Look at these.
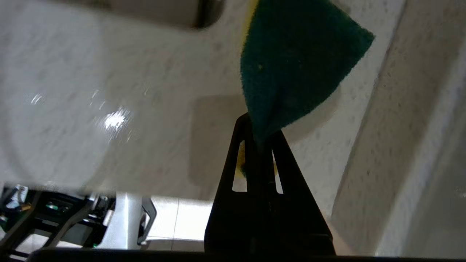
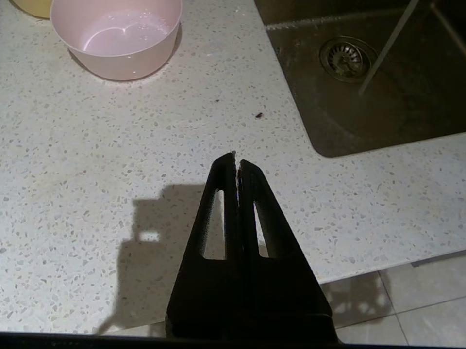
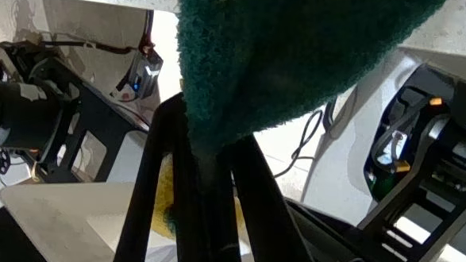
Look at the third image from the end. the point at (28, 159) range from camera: 12.6 cm
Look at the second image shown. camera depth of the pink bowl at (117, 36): 33.0 cm
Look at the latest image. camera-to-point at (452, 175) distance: 99.3 cm
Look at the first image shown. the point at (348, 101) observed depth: 15.3 cm
